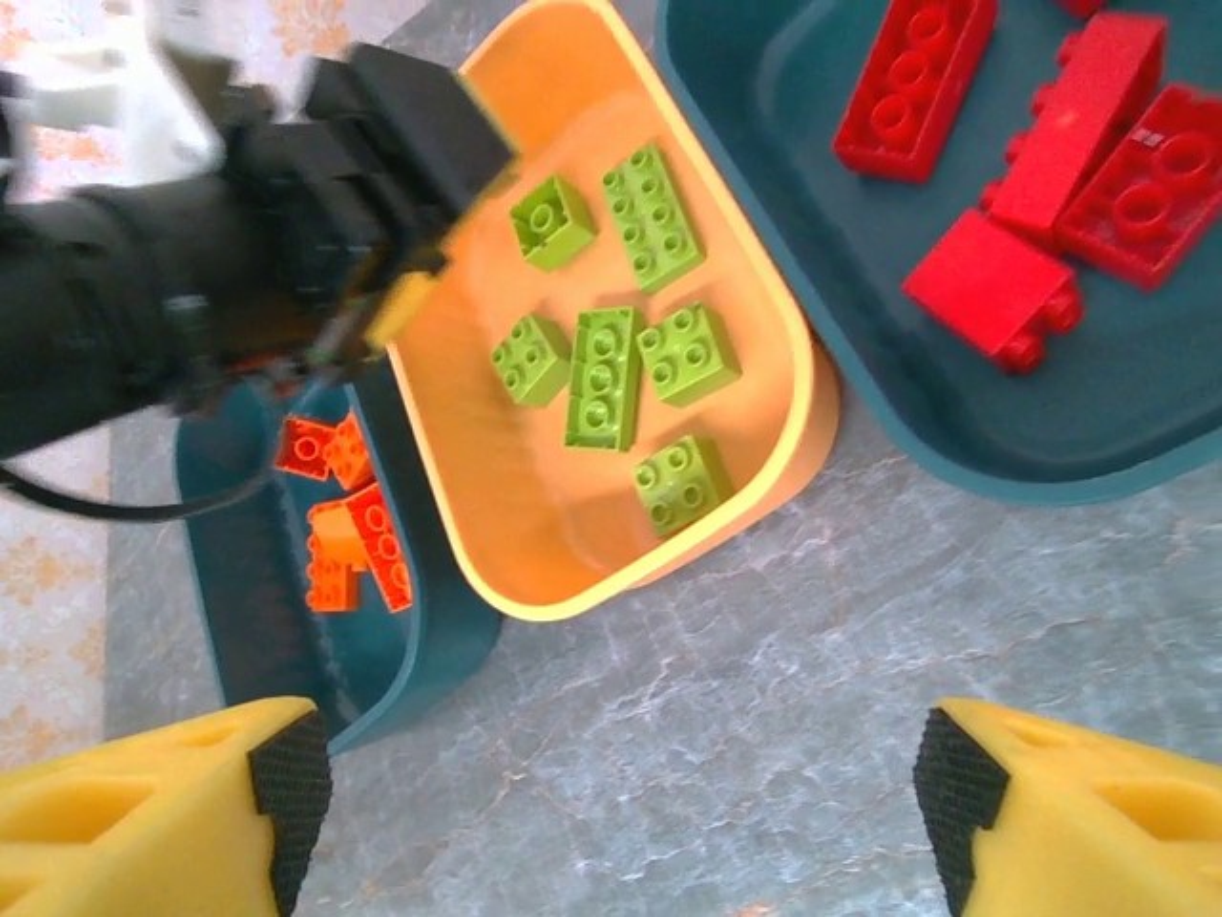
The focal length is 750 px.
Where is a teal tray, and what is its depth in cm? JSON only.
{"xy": [1117, 415], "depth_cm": 22.9}
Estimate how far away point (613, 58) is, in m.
0.328
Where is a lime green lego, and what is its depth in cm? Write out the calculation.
Position in the image: (642, 195)
Edge pixels: (619, 232), (683, 205)
Span in the image = sqrt((683 - 619)^2 + (232 - 205)^2) = 69 px
Actual span: about 3.1 cm
Depth = focal length * actual span / span in the image = 750 * 3.1 / 69 = 33.7 cm
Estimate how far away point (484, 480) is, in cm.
34.1
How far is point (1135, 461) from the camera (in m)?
0.224
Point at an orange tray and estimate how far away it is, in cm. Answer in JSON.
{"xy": [548, 530], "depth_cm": 34.4}
